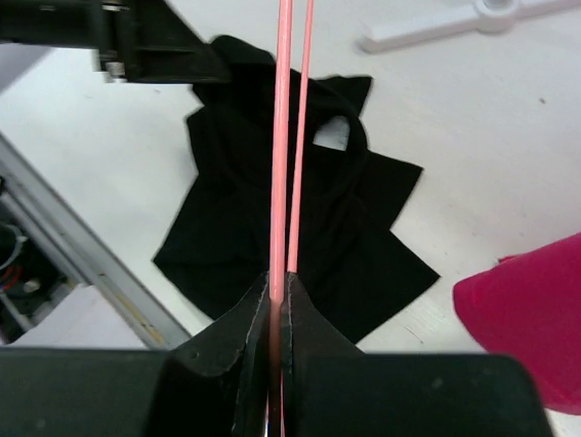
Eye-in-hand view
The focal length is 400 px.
The photo places the spot at pixel (480,308) at a depth of 0.21 meters.
Comparing the spot at pixel (455,270) and the spot at pixel (49,174), the more distant object is the spot at pixel (49,174).
Measured point to point, the spot at pixel (210,209) and the spot at pixel (49,174) are 0.29 meters apart.
The camera depth at the spot at pixel (202,203) is 0.50 meters.
The distance from the camera to the spot at pixel (466,39) is 0.54 meters.
Along the camera's viewing axis, the spot at pixel (210,209) is 0.49 meters out.
The spot at pixel (580,78) has a depth from the camera of 0.48 meters.
